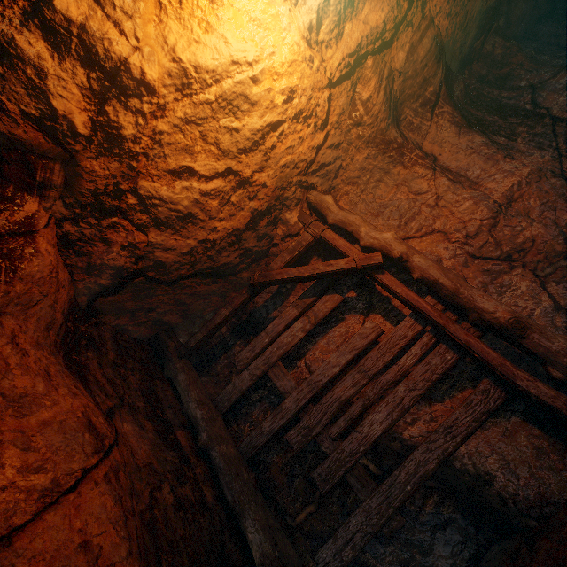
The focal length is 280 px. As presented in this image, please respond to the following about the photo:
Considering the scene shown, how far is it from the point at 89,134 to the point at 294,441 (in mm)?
3863

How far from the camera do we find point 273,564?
8.89 feet

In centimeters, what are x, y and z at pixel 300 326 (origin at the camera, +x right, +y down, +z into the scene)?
(25, 62, 406)

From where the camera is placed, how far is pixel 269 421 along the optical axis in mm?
3613

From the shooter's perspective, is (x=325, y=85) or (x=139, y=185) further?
(x=325, y=85)

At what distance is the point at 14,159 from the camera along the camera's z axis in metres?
2.45

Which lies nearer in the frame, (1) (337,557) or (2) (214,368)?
(1) (337,557)

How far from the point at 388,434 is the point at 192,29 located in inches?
181

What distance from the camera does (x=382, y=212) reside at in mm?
4938

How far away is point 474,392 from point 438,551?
176 cm

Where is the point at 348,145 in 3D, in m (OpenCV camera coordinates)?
(1.07, -2.27, 4.67)

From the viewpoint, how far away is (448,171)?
473cm

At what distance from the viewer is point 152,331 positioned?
453cm

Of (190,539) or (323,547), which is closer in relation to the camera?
(190,539)

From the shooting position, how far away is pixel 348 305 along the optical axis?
14.3ft

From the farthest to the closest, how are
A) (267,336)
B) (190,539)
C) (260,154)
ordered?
(267,336) → (260,154) → (190,539)

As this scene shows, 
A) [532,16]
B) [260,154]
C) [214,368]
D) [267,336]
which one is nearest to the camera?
[260,154]

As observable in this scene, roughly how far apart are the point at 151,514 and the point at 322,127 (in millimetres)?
4931

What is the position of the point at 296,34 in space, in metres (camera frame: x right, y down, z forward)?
(0.14, -2.77, 3.16)

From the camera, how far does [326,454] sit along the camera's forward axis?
329 centimetres

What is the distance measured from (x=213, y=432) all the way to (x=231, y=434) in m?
0.55

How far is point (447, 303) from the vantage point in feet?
11.3

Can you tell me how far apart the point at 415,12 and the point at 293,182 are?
2.77 meters
